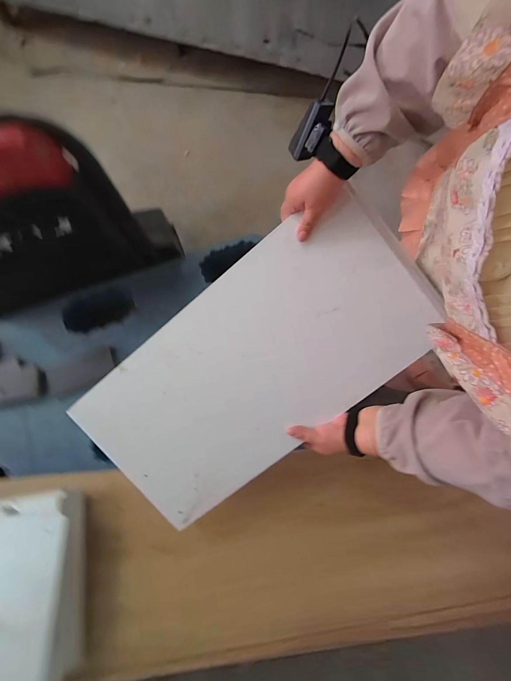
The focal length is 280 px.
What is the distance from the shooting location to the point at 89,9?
1.15 metres

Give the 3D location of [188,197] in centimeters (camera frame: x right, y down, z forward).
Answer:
(-28.3, -60.5, 120.3)

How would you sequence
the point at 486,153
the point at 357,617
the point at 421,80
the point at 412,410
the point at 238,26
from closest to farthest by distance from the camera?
the point at 486,153 < the point at 421,80 < the point at 412,410 < the point at 357,617 < the point at 238,26

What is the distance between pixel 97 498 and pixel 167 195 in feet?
3.67

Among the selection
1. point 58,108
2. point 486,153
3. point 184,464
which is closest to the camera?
point 486,153

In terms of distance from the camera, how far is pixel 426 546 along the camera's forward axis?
2.062 feet

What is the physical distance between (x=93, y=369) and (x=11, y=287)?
0.34 metres

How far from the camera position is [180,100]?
4.274 feet

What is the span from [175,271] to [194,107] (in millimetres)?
908

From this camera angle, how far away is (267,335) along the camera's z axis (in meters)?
0.47

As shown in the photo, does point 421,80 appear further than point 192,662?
No

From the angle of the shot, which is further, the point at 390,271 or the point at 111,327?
the point at 111,327

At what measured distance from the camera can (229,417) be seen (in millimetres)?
498

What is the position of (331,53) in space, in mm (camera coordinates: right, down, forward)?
(294, -1115, 1099)

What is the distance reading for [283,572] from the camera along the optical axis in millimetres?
607

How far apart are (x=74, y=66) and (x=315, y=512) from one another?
197.7cm

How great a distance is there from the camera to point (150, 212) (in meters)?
0.90

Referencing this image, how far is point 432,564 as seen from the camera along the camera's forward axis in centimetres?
62.5

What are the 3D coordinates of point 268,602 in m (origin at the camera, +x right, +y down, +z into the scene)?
(0.026, 0.525, 0.568)

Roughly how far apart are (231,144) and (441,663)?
6.476 feet

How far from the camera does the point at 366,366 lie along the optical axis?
0.47m

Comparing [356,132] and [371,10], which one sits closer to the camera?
[356,132]

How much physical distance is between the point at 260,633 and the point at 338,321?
0.65 m
